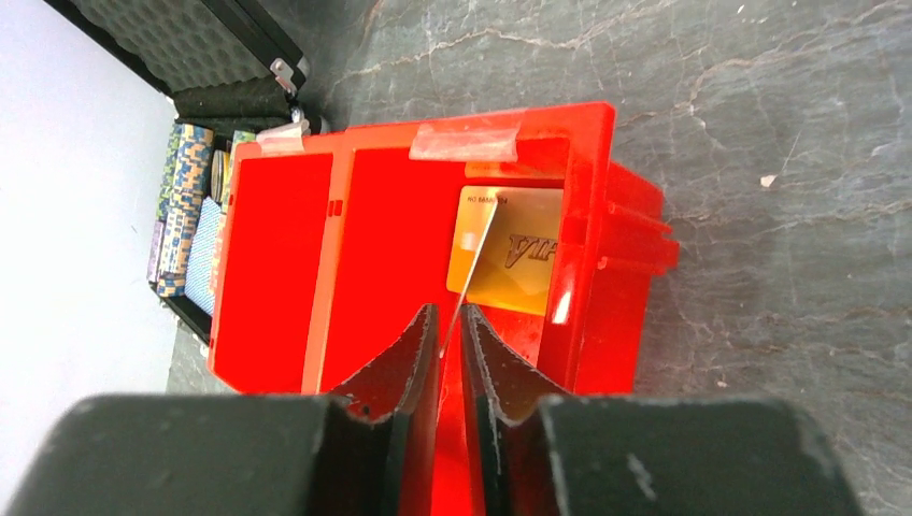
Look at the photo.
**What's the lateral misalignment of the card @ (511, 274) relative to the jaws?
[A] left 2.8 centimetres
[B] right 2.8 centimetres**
[B]

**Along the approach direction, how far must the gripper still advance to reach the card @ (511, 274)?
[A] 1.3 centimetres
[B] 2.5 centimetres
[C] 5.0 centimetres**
[C]

